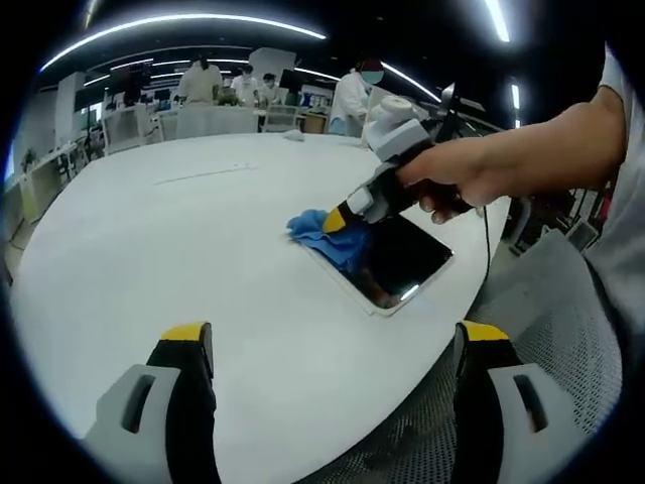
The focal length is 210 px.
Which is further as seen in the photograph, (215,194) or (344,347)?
(215,194)

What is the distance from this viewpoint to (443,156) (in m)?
0.176

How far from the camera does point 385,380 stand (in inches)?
6.42

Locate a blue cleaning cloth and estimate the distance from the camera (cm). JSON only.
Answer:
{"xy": [316, 228], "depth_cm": 30.9}

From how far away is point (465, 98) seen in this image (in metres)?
3.934

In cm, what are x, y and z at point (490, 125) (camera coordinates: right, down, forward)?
(476.7, -345.4, 441.0)

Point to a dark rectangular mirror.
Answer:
(395, 262)

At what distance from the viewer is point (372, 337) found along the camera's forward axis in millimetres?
203

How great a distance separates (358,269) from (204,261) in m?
0.203

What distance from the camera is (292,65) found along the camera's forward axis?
165.19 inches

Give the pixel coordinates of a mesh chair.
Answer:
(544,303)

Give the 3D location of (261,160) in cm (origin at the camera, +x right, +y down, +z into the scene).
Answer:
(-22.3, -25.3, 62.4)

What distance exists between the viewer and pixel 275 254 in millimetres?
282

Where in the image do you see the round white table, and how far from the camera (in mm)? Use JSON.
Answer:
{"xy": [171, 242], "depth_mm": 255}

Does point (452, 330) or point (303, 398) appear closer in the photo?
point (303, 398)

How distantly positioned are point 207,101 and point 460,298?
8.192 feet

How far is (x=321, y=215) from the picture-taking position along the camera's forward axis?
0.313 metres

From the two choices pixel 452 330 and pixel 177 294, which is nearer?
pixel 177 294

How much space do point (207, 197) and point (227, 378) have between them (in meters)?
0.357

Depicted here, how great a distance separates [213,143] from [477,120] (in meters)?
6.962

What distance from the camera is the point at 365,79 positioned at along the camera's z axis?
1316 mm
